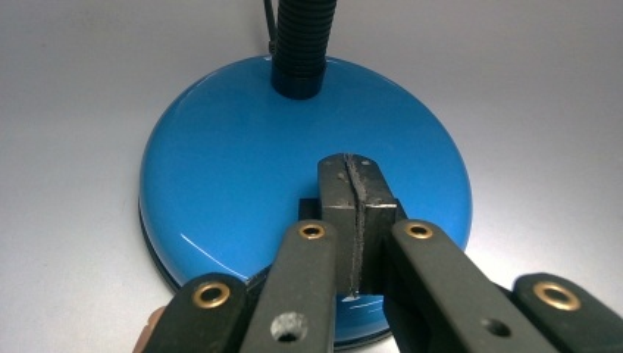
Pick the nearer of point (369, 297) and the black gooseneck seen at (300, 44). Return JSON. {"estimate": "point (369, 297)"}
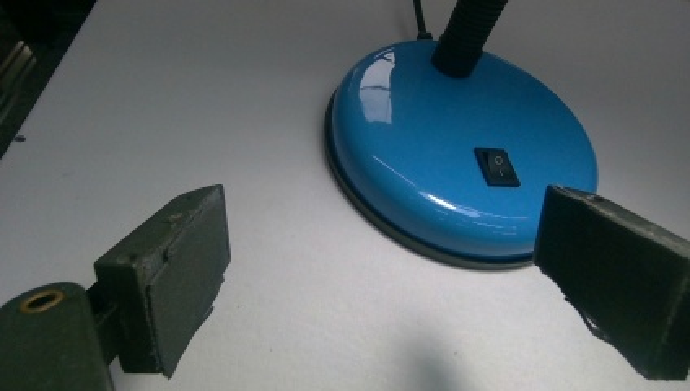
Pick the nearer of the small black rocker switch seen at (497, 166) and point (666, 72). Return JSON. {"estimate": "small black rocker switch seen at (497, 166)"}
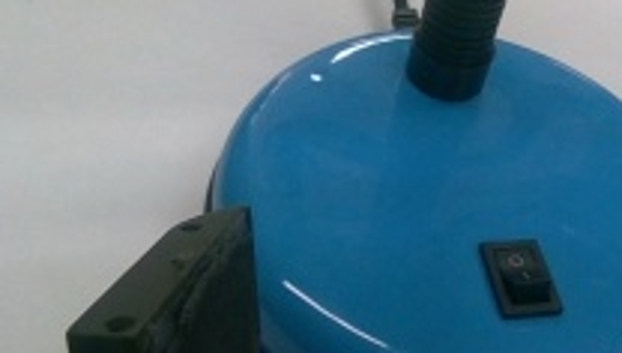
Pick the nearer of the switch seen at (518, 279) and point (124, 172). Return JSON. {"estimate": "switch seen at (518, 279)"}
